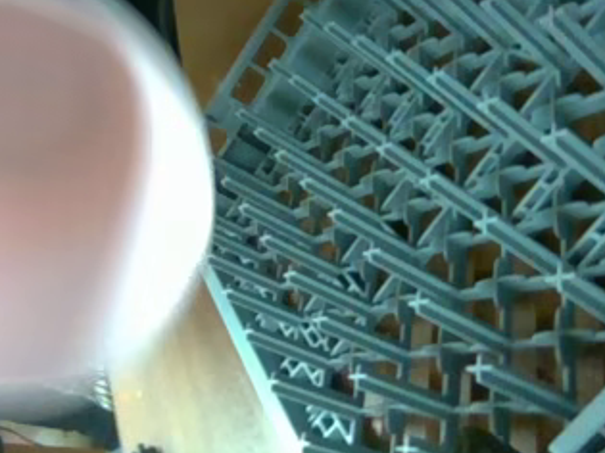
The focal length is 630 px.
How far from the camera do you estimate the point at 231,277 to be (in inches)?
23.86

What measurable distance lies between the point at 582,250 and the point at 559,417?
0.094m

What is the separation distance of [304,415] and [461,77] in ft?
0.930

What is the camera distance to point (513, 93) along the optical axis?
1.515 ft

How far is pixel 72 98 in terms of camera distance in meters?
0.108

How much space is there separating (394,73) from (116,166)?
460 millimetres

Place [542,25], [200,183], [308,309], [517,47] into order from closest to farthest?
[200,183] → [542,25] → [517,47] → [308,309]

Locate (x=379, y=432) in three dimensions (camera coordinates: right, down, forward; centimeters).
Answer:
(5.1, 14.0, 43.3)

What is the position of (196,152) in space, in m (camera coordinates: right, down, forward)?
(-0.018, -0.012, 0.104)

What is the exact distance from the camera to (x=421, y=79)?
0.467 meters

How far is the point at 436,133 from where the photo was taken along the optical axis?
0.493 metres

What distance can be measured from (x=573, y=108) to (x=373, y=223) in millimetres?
161

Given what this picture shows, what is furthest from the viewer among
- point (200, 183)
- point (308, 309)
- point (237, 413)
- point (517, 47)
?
point (237, 413)

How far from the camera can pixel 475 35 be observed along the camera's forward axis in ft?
1.683

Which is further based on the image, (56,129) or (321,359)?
(321,359)

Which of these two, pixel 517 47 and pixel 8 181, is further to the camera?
pixel 517 47

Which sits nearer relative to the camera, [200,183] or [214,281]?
[200,183]

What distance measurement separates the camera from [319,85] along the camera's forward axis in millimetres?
628

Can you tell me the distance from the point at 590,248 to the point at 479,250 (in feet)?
0.259

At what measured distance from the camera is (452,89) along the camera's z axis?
1.419 ft

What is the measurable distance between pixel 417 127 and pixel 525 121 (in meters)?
0.101

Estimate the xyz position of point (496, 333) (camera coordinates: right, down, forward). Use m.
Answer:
(0.114, 0.064, 0.389)

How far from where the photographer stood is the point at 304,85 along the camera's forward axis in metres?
0.565
